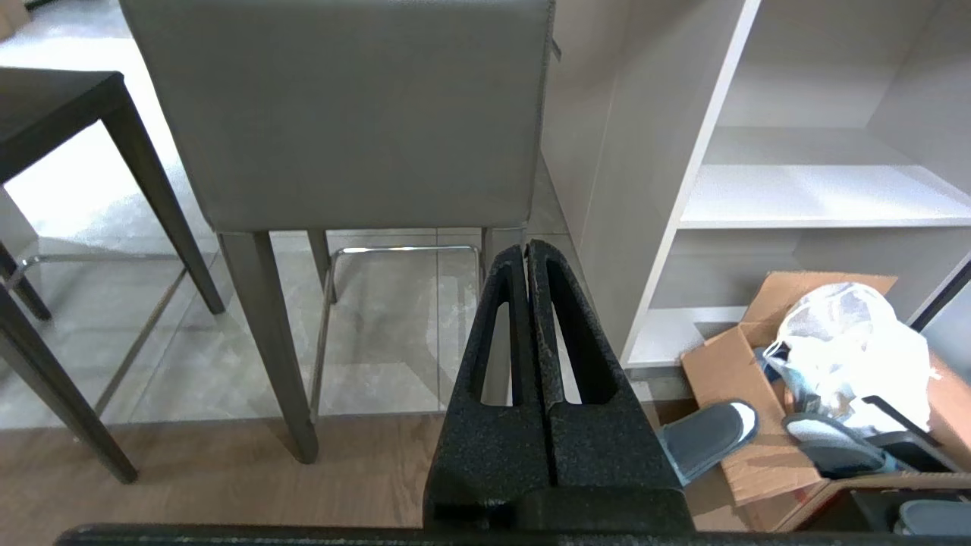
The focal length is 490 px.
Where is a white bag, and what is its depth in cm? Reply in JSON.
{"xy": [858, 353], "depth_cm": 83.0}
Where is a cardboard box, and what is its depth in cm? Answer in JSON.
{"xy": [777, 484], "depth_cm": 73.1}
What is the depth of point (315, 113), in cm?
48.1
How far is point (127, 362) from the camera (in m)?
0.909
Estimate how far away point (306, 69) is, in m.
0.452
